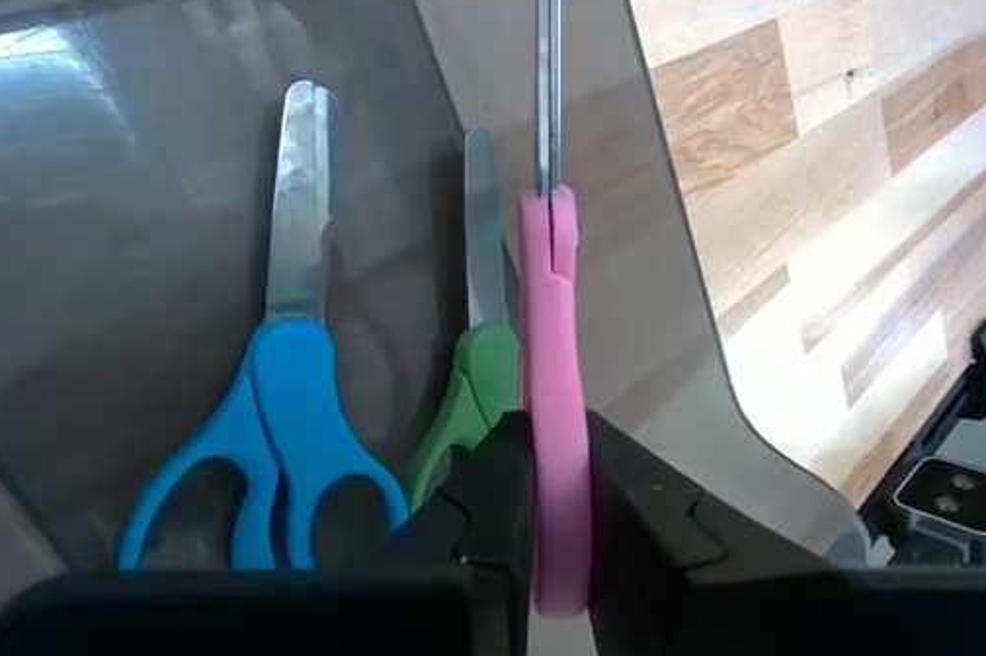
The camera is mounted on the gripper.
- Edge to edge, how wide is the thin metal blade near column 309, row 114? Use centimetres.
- My estimate is 1.1 cm.
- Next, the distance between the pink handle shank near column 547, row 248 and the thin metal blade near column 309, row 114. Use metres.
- I get 0.066 m.
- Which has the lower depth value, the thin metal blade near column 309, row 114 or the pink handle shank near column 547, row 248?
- The pink handle shank is nearer.
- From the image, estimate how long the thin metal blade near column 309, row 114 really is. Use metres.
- About 0.050 m.
